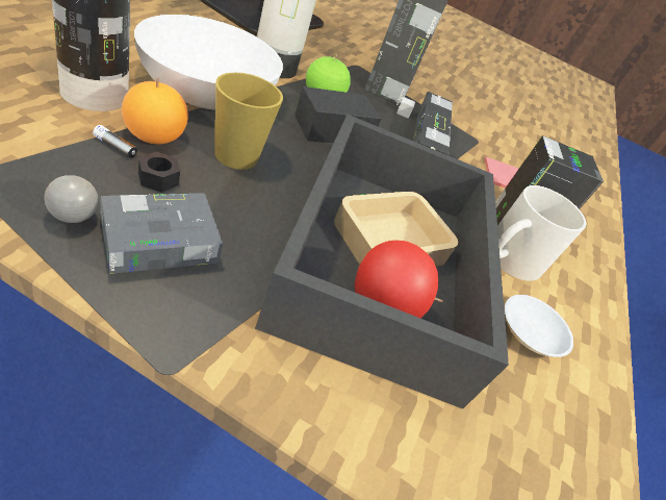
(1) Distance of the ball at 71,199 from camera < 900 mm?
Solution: Yes
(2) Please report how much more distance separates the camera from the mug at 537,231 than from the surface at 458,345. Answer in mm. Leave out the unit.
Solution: 172
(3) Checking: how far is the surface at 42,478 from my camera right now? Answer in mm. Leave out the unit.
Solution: 971
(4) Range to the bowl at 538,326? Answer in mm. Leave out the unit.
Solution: 531
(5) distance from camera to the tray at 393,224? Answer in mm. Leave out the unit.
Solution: 577
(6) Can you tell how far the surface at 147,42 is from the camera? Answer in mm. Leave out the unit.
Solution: 633
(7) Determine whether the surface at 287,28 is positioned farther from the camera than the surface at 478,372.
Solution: Yes
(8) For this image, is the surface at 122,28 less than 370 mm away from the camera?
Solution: No
